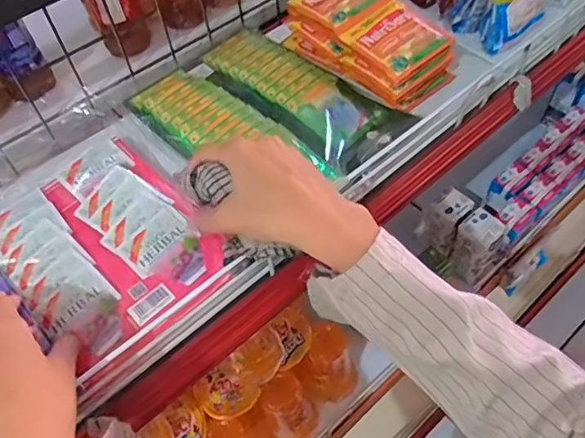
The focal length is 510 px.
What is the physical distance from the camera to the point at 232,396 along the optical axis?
544 mm

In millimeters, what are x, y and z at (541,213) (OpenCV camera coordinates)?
(342, -7, 706)

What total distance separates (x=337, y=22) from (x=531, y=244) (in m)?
0.45

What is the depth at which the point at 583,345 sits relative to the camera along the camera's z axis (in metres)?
1.50

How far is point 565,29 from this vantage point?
1.752ft

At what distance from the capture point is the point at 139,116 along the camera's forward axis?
1.648 ft

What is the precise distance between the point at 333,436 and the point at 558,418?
1.080 feet

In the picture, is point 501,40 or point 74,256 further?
point 501,40

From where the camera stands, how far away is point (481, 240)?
64.1 cm

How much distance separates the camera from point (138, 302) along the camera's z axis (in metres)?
0.39

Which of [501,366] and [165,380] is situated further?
[165,380]

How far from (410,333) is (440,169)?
0.25m

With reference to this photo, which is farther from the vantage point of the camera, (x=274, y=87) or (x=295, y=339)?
(x=295, y=339)

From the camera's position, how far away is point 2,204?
455 mm

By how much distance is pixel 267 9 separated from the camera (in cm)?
61.3

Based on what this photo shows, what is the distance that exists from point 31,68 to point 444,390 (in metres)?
0.49

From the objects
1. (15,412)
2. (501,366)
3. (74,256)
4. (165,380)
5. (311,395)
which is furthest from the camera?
(311,395)

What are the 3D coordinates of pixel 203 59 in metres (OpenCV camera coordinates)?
(-0.096, -0.171, 0.549)

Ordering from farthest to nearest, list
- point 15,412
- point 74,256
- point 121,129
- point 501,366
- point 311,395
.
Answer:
point 311,395 → point 121,129 → point 74,256 → point 501,366 → point 15,412

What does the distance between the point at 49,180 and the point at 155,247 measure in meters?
0.13

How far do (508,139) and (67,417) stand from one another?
81.5 cm

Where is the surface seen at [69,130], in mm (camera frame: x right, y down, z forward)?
(-222, -88, 511)

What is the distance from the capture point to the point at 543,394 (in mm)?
328
